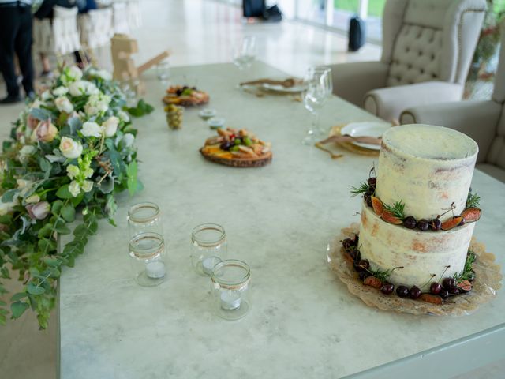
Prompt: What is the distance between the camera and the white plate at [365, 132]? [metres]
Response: about 2.08 m

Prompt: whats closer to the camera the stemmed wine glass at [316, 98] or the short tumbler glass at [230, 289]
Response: the short tumbler glass

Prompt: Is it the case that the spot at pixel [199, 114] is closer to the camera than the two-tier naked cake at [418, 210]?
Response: no

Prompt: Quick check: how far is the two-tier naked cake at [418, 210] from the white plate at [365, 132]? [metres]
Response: about 0.79 m

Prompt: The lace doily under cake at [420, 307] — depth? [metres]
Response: about 1.34 m

